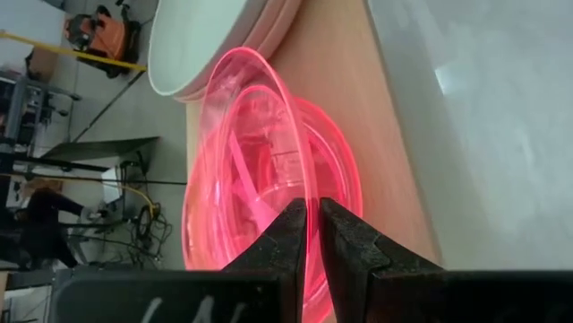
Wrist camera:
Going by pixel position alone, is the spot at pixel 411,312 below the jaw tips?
yes
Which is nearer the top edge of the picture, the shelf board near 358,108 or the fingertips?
the shelf board near 358,108
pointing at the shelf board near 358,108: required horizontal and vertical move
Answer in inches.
right 1.1 inches and up 1.1 inches
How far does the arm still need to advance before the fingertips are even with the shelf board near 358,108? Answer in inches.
2.7 inches
